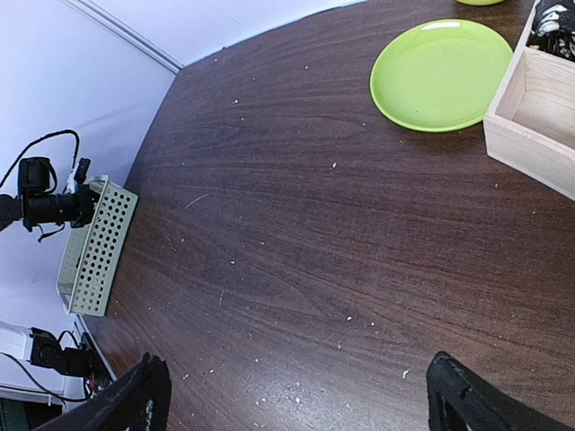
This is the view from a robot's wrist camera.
Increasing the gripper's distance from the green plate located at column 436, row 78 requires a lateral move to the left.
Side of the gripper the wooden box located at column 530, row 118 is on (as seen in the image): right
